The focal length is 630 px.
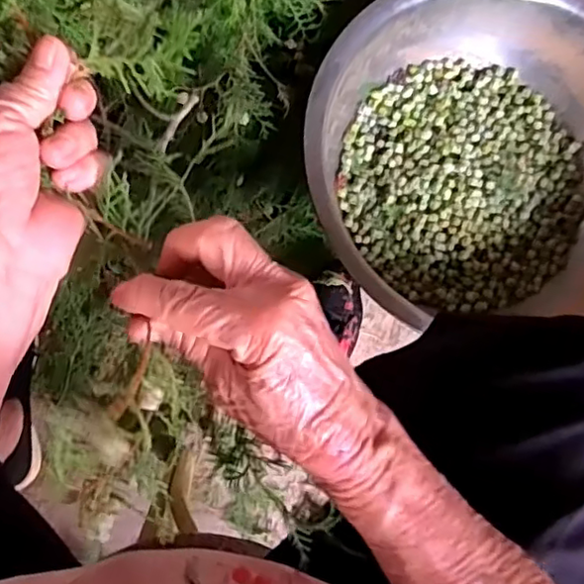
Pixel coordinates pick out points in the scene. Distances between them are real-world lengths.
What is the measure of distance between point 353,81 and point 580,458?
1.766 feet

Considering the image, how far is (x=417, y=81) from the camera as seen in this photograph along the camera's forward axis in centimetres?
84.0

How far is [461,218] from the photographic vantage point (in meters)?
0.816

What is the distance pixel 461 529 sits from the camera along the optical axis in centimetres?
29.7

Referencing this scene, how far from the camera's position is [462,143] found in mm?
830

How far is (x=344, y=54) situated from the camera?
71.6cm

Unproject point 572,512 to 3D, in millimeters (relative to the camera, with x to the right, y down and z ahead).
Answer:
(158, 125, 376)

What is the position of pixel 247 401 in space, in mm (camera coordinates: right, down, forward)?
(-20, 47, 271)

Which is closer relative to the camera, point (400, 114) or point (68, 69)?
point (68, 69)

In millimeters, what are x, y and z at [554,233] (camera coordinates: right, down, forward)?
(338, -78, 844)

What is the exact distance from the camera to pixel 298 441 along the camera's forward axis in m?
0.275

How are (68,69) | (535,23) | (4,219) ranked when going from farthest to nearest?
(535,23) → (68,69) → (4,219)

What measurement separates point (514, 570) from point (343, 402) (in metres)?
0.109

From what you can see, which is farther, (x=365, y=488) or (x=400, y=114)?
(x=400, y=114)

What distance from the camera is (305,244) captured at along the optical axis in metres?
0.801

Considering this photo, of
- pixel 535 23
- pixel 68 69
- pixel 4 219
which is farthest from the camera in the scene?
pixel 535 23

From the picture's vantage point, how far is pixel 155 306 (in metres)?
0.270

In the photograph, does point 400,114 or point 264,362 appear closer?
point 264,362

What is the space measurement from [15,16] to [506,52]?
70.9 centimetres

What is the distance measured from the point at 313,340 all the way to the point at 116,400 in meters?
0.086

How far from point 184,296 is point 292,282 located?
0.047 metres

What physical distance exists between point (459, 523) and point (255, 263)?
151 mm

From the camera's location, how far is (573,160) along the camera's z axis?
852mm
